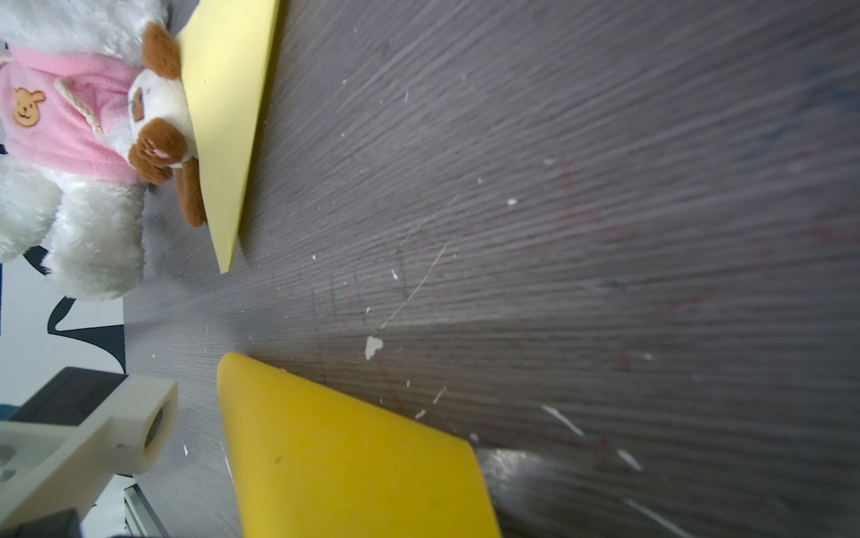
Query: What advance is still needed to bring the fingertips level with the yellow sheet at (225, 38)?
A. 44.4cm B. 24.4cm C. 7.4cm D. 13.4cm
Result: D
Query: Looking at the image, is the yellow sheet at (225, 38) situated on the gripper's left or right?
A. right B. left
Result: B
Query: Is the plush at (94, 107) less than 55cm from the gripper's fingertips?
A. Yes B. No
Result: A
